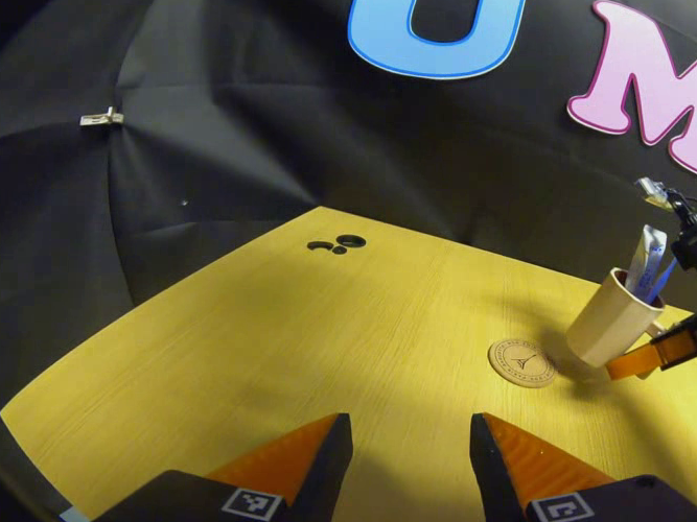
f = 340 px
[request] Work out which of the spot at pixel (620, 170) and the round wooden coaster at (523, 360) is closer to the camera. Answer in a sentence.
[reply] Weighing the spot at pixel (620, 170) against the round wooden coaster at (523, 360) for camera distance, the nearer is the round wooden coaster at (523, 360).
[request] How much larger is the depth of the black cloth wall at (273, 129) than that of the yellow desktop at (335, 349)? Round it. Answer in a sentence.
[reply] How much farther the black cloth wall at (273, 129) is than the yellow desktop at (335, 349) from the camera: 0.27 m.
[request] How do the white toothpaste tube at (645, 257) and the spot at pixel (481, 257) compare, which is closer to the camera? Answer in a sentence.
[reply] Of the white toothpaste tube at (645, 257) and the spot at pixel (481, 257), the shallower in depth is the white toothpaste tube at (645, 257).
[request] How far back from the lens is the cream cup at (609, 323)? Round it. Answer in a sentence.
[reply] Along the camera's viewing axis, the cream cup at (609, 323) is 0.26 m out.
[request] Guess how far the spot at pixel (414, 334) is from the lens. Round it. Answer in a sentence.
[reply] The spot at pixel (414, 334) appears at a camera distance of 0.37 m.
[request] What distance separates the round wooden coaster at (523, 360) from the yellow desktop at (335, 349)? Round it. Answer in a sentence.
[reply] Going straight from the round wooden coaster at (523, 360) to the yellow desktop at (335, 349) covers 0.22 m.
[request] What's the range from the camera to the spot at pixel (392, 484)? Round it. Answer in a sentence.
[reply] From the viewpoint of this photo, the spot at pixel (392, 484) is 0.19 m away.
